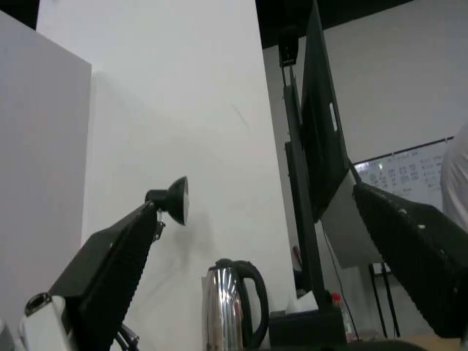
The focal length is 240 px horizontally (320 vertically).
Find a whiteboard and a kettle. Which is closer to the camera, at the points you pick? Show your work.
Whiteboard: at (407, 173), depth ≈ 247.0 cm
Kettle: at (228, 330), depth ≈ 68.2 cm
Depths: 68.2 < 247.0
Closer: kettle
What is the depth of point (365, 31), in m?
2.733
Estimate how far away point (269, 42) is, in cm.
295.5
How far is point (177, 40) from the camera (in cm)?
104.1
